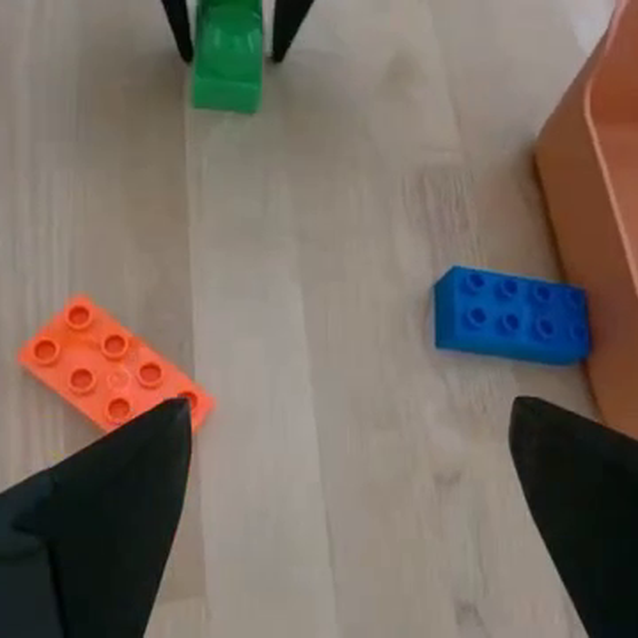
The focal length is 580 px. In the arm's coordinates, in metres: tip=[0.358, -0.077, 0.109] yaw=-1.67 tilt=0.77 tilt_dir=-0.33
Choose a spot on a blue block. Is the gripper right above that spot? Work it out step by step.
Blue block: pixel (511, 314)
Where the gripper would land: (256, 486)
Gap right in the picture ~ 0.101 m
Gap up in the picture ~ 0.069 m
Picture right, in the arm's axes = (cos(yaw), sin(yaw)) = (cos(-1.67), sin(-1.67)) = (-0.099, -0.995)
Picture up, in the arm's axes = (-sin(yaw), cos(yaw)) = (0.995, -0.099)
Move = gap right * picture right + gap up * picture up = 0.101 * (-0.099, -0.995) + 0.069 * (0.995, -0.099) = (0.059, -0.107) m
New position = tip + move = (0.358, -0.077) + (0.059, -0.107) = (0.417, -0.184) m
Distance to move = sqrt(0.059**2 + (-0.107)**2) = 0.122 m
Lined up (within 0.02 m)? 0.122 >= 0.02, so no
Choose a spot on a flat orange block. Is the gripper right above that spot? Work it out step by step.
Flat orange block: pixel (108, 371)
Where the gripper would land: (256, 486)
Gap right in the picture ~ -0.055 m
Gap up in the picture ~ 0.034 m
Picture right, in the arm's axes = (cos(yaw), sin(yaw)) = (cos(-1.67), sin(-1.67)) = (-0.099, -0.995)
Picture up, in the arm's axes = (-sin(yaw), cos(yaw)) = (0.995, -0.099)
Move = gap right * picture right + gap up * picture up = -0.055 * (-0.099, -0.995) + 0.034 * (0.995, -0.099) = (0.039, 0.051) m
New position = tip + move = (0.358, -0.077) + (0.039, 0.051) = (0.397, -0.026) m
Distance to move = sqrt(0.039**2 + 0.051**2) = 0.064 m
Lined up (within 0.02 m)? 0.064 >= 0.02, so no
